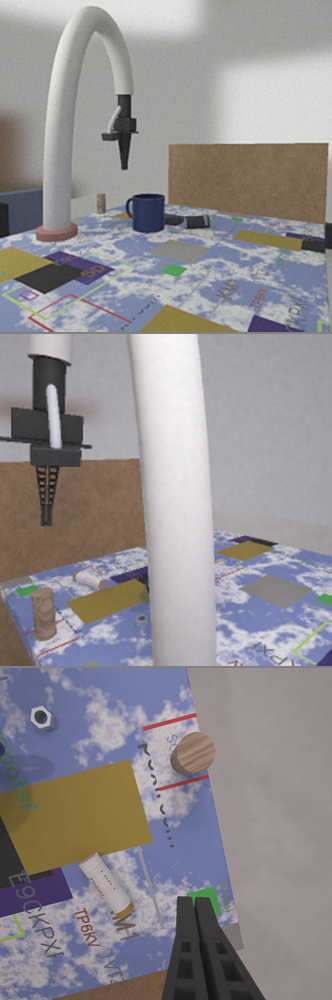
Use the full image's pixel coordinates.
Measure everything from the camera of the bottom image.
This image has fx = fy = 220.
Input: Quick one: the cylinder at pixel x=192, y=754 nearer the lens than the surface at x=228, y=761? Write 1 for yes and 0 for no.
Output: 1
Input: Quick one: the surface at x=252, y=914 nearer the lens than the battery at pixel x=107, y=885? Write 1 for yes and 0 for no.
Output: 0
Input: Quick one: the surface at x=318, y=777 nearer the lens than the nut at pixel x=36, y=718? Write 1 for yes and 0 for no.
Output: 0
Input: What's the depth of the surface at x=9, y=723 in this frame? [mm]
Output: 200 millimetres.
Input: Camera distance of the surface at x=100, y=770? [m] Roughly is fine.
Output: 0.21 metres.
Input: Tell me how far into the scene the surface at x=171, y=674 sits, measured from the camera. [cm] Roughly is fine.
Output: 20 centimetres.
